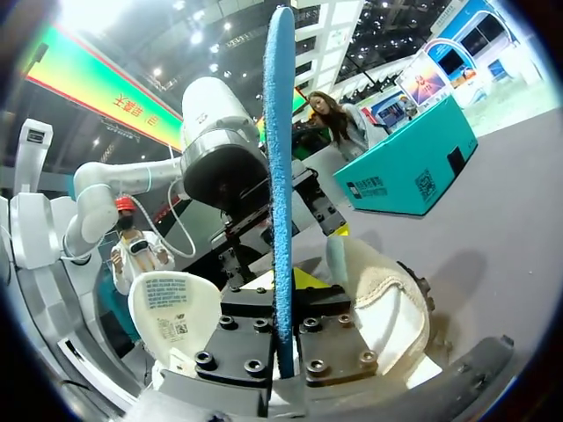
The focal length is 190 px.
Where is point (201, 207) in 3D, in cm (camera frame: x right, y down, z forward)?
(-127.1, 8.2, 264.0)

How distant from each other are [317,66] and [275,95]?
310.19 inches

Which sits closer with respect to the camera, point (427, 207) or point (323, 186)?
point (427, 207)

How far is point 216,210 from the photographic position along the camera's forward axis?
2.62 m

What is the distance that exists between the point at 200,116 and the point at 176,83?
622.5 centimetres

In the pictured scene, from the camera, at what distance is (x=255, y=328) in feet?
0.20

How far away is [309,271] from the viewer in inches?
15.21

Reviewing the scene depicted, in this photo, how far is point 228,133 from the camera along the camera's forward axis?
5.58 inches

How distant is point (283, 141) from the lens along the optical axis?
2.74 inches

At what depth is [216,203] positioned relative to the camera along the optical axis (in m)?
0.17

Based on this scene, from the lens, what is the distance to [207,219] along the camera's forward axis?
8.524 feet

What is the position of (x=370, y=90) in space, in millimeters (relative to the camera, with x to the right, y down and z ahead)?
(3699, -4847, 6450)

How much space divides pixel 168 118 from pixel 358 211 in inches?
252.55

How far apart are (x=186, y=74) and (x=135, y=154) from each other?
2936mm

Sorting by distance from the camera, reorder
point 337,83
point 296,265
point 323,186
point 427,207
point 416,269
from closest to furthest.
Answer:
point 416,269 → point 427,207 → point 296,265 → point 323,186 → point 337,83

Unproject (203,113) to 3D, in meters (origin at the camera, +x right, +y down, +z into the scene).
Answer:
(-0.108, -0.116, 0.209)

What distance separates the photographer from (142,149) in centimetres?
445.3

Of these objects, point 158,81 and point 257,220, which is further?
point 158,81

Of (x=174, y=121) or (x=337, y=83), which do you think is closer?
(x=174, y=121)

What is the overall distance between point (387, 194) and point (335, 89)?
814.7 centimetres

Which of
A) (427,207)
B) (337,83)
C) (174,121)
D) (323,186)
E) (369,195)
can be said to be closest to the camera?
(427,207)

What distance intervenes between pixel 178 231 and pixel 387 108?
7888mm

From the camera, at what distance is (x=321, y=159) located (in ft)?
8.39
